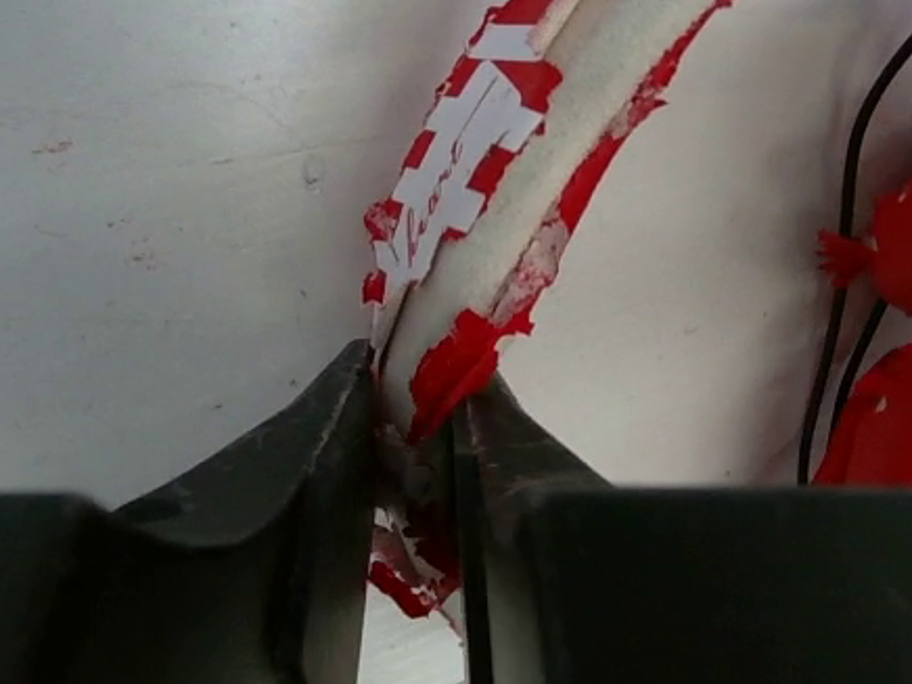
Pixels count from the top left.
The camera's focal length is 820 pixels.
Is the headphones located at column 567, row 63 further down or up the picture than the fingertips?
up
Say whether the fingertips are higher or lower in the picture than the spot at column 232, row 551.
higher
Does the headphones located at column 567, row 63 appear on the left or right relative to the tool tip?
right
